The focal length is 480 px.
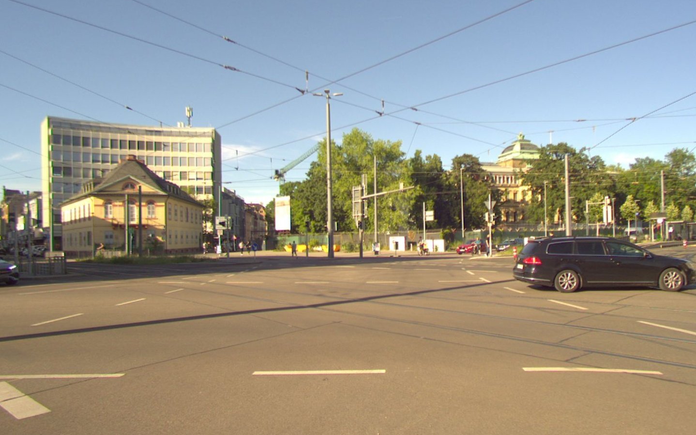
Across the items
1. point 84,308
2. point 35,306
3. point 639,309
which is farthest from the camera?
point 35,306

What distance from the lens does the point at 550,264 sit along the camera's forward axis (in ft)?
40.2

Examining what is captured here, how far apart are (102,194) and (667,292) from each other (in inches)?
2940

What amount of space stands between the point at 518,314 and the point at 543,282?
11.5 feet

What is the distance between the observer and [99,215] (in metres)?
72.0

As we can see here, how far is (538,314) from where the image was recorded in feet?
30.2

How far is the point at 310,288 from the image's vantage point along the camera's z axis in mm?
15909

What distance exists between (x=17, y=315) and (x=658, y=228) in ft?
213

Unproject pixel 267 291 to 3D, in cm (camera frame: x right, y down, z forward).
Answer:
(-260, 232, 1580)

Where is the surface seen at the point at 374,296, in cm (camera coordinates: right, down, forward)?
(74, 209, 1308)

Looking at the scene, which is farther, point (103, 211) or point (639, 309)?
point (103, 211)

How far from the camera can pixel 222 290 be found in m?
16.7

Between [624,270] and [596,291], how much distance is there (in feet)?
2.92

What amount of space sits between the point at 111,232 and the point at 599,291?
238ft

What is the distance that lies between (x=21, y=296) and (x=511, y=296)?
15674mm

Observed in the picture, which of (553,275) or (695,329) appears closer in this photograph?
(695,329)

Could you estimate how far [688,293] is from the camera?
455 inches

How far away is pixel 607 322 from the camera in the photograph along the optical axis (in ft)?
26.0

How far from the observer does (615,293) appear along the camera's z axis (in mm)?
11865

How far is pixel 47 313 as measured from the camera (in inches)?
448

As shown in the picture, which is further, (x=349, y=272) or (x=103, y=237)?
(x=103, y=237)

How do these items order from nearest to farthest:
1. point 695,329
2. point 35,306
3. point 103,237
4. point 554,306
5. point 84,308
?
point 695,329, point 554,306, point 84,308, point 35,306, point 103,237

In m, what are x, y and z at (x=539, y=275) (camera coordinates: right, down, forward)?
(5.01, 1.45, 12.32)
